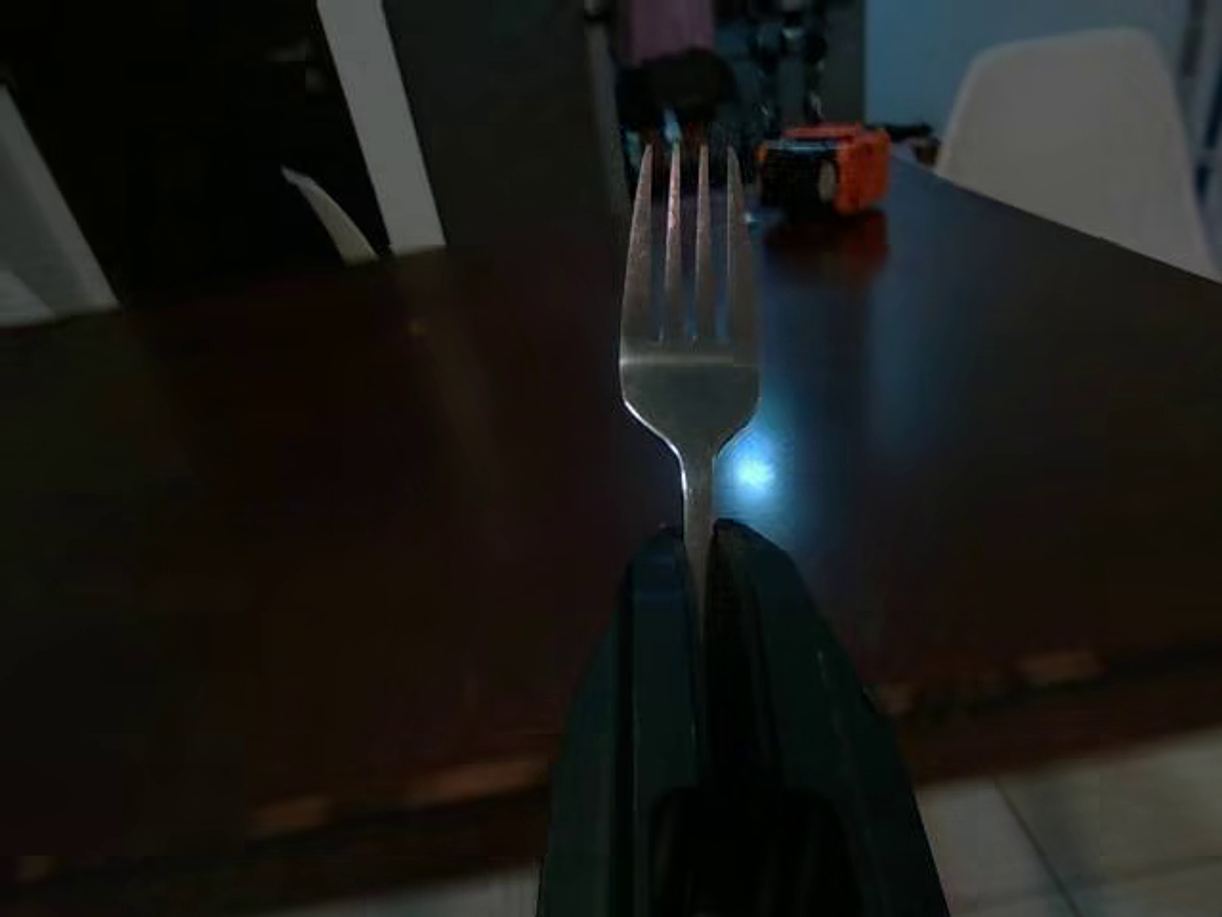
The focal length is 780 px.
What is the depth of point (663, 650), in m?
0.081
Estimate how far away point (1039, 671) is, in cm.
23.0
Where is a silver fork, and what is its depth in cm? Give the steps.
Pixel: (690, 386)
Opposite edges: (621, 383), (757, 383)
Size in the image = 757 − 621 = 136 px
Actual size ≈ 2.2 cm
Depth = focal length × actual size / size in the image = 780 × 2.2 / 136 = 12.6 cm
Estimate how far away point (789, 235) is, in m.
0.616
